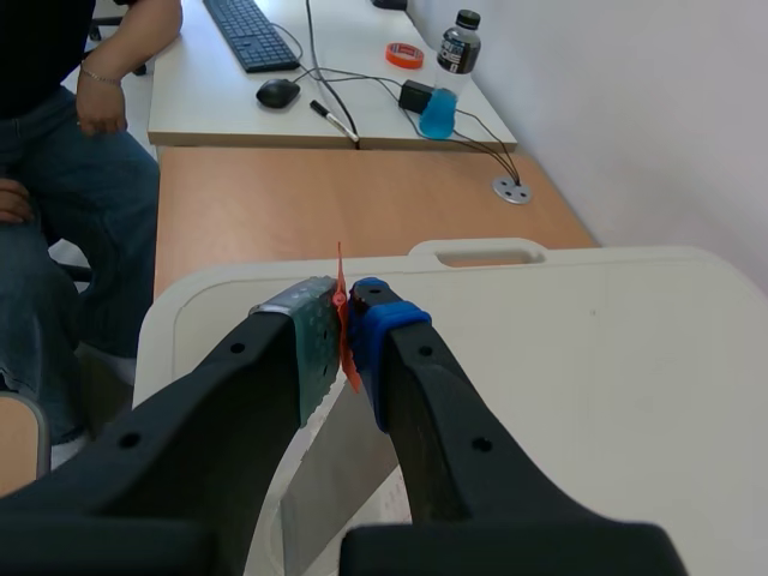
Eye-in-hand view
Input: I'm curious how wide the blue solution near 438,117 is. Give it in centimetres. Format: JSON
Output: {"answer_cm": 5.9}
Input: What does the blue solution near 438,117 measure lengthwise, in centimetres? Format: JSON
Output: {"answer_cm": 8.8}
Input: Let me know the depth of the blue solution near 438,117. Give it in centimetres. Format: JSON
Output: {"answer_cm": 88.3}
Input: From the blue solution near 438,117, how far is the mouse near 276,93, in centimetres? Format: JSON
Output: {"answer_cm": 30.1}
